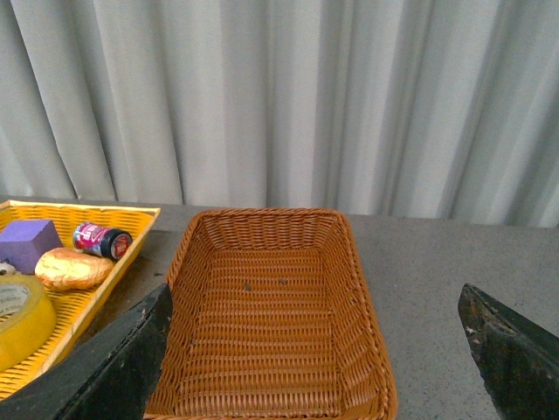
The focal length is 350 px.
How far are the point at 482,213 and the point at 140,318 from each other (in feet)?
2.426

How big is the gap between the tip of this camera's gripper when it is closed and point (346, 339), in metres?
0.319

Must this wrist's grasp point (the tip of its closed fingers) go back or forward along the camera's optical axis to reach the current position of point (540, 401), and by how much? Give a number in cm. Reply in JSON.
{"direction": "back", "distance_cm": 3.2}

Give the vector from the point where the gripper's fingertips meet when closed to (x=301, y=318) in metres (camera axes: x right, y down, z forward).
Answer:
(0.019, 0.109, 0.337)

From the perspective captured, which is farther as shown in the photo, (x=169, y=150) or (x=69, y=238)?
(x=169, y=150)

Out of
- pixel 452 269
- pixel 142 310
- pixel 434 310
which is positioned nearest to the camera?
pixel 142 310

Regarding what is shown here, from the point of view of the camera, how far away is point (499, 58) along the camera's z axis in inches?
22.18

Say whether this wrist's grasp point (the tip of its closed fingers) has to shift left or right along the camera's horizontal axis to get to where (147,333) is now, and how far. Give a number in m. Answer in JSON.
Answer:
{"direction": "left", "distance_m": 0.041}

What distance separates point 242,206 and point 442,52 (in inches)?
17.58

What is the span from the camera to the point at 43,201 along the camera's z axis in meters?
0.727

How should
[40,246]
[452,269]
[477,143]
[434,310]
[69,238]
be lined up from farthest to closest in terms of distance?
1. [477,143]
2. [69,238]
3. [452,269]
4. [40,246]
5. [434,310]

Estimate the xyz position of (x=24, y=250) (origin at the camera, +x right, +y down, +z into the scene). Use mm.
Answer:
(-364, 52, 490)

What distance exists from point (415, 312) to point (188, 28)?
55.0 centimetres

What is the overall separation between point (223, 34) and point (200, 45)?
0.161 ft

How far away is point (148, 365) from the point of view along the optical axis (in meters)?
0.088

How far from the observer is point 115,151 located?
2.238 ft

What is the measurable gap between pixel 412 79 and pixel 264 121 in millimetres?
267

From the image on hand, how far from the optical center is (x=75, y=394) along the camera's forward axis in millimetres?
66

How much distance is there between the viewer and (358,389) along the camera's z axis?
33.3 cm

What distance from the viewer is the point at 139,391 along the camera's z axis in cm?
8.4

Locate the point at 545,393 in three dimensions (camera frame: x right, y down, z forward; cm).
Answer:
(5.1, 3.5, 6.7)

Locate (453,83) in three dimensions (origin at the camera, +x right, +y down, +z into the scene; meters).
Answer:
(0.286, -0.215, 0.567)

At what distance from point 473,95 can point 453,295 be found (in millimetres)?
325

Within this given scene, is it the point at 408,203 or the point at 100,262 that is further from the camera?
the point at 408,203

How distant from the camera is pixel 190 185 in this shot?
71.6 cm

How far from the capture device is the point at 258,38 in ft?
1.819

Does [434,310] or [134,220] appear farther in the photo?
[134,220]
